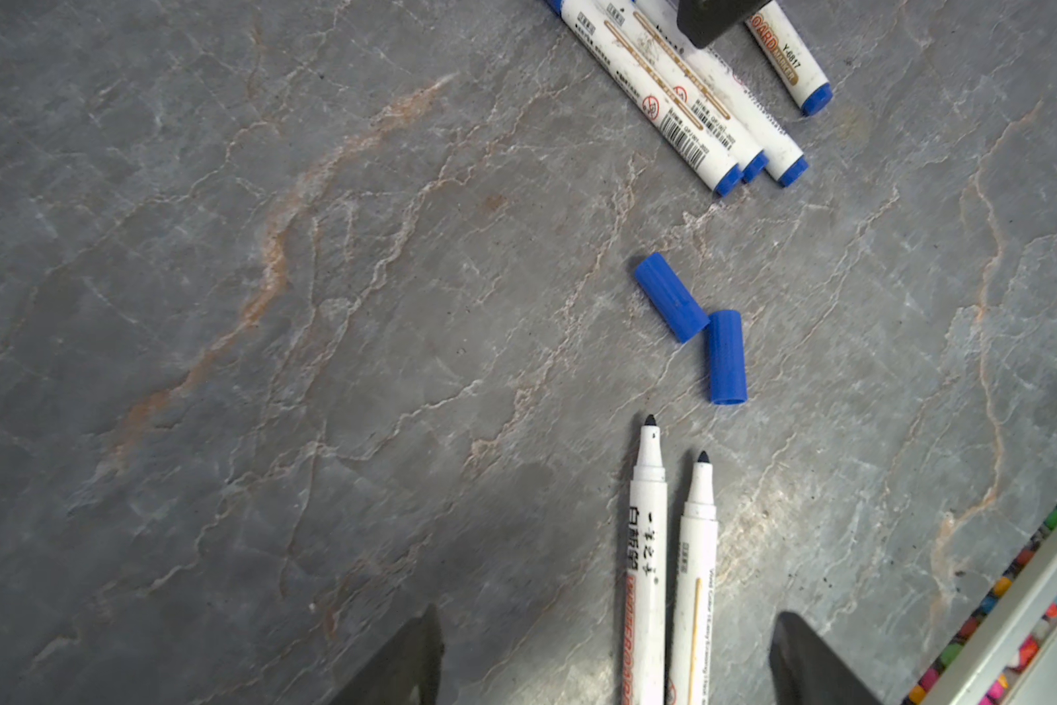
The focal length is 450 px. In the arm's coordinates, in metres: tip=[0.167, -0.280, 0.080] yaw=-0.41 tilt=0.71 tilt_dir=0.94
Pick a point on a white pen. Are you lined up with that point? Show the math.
White pen: pixel (699, 527)
Where the gripper would land if lowered vertically: (555, 588)
Gap right in the image ≈ 0.050 m
Gap up in the image ≈ 0.020 m
Image right, in the arm's axes = (cos(yaw), sin(yaw)) = (cos(-0.41), sin(-0.41)) = (0.917, -0.399)
Image up, in the arm's axes = (-sin(yaw), cos(yaw)) = (0.399, 0.917)
Move = gap right × image right + gap up × image up = 0.050 × (0.917, -0.399) + 0.020 × (0.399, 0.917) = (0.054, -0.002) m
Goal = tip + move = (0.167, -0.280) + (0.054, -0.002) = (0.221, -0.282) m
Distance to move = √(0.054² + (-0.002)²) = 0.054 m
Lined up (within 0.02 m)? 0.054 ≥ 0.02, so no
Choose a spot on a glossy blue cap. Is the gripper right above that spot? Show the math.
Glossy blue cap: pixel (822, 94)
Where the gripper would land if lowered vertically: (555, 588)
Gap right in the image ≈ 0.118 m
Gap up in the image ≈ 0.196 m
Image right, in the arm's axes = (cos(yaw), sin(yaw)) = (cos(-0.41), sin(-0.41)) = (0.917, -0.399)
Image up, in the arm's axes = (-sin(yaw), cos(yaw)) = (0.399, 0.917)
Move = gap right × image right + gap up × image up = 0.118 × (0.917, -0.399) + 0.196 × (0.399, 0.917) = (0.186, 0.133) m
Goal = tip + move = (0.167, -0.280) + (0.186, 0.133) = (0.353, -0.147) m
Distance to move = √(0.186² + 0.133²) = 0.229 m
Lined up (within 0.02 m)? 0.229 ≥ 0.02, so no
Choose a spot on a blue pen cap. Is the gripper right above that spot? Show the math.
Blue pen cap: pixel (667, 293)
Where the gripper would land if lowered vertically: (555, 588)
Gap right in the image ≈ 0.042 m
Gap up in the image ≈ 0.102 m
Image right, in the arm's axes = (cos(yaw), sin(yaw)) = (cos(-0.41), sin(-0.41)) = (0.917, -0.399)
Image up, in the arm's axes = (-sin(yaw), cos(yaw)) = (0.399, 0.917)
Move = gap right × image right + gap up × image up = 0.042 × (0.917, -0.399) + 0.102 × (0.399, 0.917) = (0.079, 0.077) m
Goal = tip + move = (0.167, -0.280) + (0.079, 0.077) = (0.246, -0.203) m
Distance to move = √(0.079² + 0.077²) = 0.110 m
Lined up (within 0.02 m)? 0.110 ≥ 0.02, so no
